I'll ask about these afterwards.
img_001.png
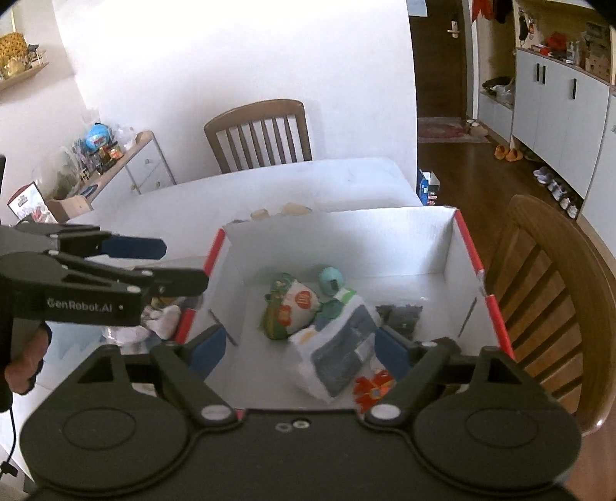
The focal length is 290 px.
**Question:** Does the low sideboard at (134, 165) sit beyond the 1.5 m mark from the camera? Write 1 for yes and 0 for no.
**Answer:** 0

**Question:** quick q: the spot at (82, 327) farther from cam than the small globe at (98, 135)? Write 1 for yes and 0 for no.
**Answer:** 0

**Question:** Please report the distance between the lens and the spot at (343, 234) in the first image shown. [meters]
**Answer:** 0.337 m

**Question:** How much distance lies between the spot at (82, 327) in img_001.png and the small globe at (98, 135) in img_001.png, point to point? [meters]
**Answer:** 1.186 m

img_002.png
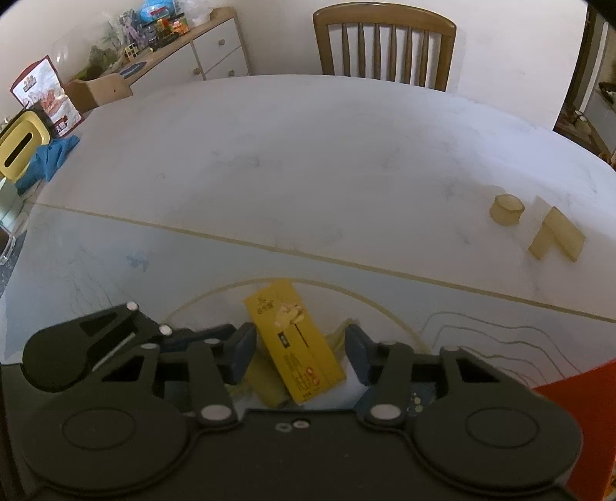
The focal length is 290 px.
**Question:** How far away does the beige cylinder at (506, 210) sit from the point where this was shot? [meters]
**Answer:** 0.201 m

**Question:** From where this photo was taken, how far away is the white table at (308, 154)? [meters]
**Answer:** 0.280 m

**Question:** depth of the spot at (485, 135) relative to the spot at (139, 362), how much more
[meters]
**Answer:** 0.193 m

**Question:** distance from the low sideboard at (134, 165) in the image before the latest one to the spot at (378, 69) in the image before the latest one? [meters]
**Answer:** 1.183 m

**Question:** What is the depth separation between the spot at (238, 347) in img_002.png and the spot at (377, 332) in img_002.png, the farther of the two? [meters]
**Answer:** 0.081 m

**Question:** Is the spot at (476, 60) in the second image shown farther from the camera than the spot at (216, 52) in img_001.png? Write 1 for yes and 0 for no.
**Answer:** 0

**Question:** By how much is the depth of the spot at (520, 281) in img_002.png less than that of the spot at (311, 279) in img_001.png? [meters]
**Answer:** 0.211 m

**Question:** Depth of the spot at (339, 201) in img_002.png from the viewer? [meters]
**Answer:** 0.244 m

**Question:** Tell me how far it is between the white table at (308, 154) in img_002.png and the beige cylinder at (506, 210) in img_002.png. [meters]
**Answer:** 0.200 m

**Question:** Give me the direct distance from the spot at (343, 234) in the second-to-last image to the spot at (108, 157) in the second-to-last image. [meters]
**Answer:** 1.292 m

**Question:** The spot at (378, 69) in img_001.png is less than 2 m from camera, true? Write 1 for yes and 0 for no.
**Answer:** 1

